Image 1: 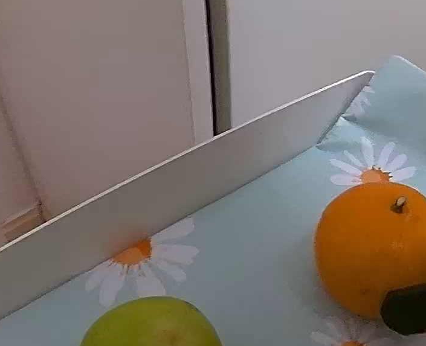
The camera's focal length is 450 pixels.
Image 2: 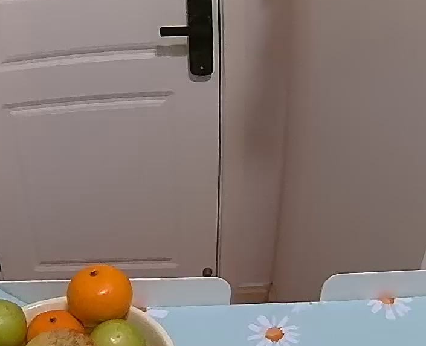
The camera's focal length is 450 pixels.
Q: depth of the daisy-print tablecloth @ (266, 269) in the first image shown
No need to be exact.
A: around 204 mm
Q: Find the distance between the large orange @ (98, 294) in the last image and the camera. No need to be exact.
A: around 374 mm
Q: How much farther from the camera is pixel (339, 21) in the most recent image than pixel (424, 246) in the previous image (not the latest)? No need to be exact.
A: 682 mm
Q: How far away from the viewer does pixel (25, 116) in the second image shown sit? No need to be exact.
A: around 1222 mm
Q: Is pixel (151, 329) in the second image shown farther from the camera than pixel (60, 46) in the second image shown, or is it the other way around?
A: pixel (60, 46) in the second image shown
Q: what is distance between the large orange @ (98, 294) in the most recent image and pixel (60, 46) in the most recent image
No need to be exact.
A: around 961 mm
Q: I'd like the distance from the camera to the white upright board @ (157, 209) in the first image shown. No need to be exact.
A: around 213 mm
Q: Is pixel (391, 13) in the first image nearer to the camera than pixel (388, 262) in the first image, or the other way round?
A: pixel (388, 262) in the first image
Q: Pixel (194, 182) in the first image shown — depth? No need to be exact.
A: around 221 mm
